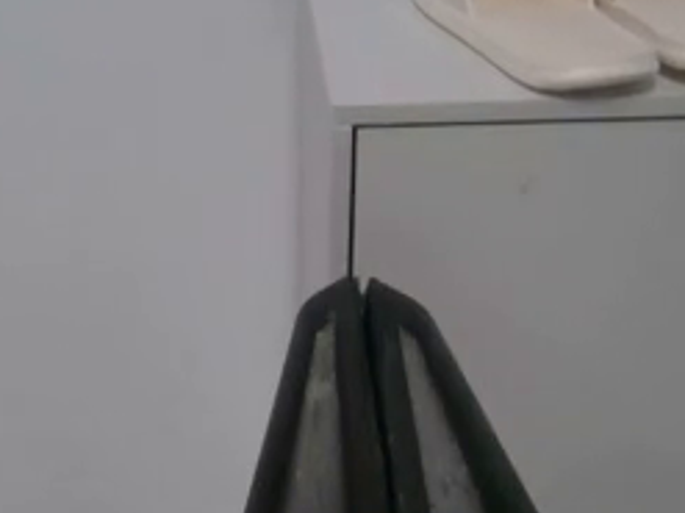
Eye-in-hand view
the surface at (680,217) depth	38.6 centimetres
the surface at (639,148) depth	36.8 centimetres
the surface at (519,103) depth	35.0 centimetres
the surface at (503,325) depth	40.0 centimetres
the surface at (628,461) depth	45.4 centimetres
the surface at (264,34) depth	55.9 centimetres
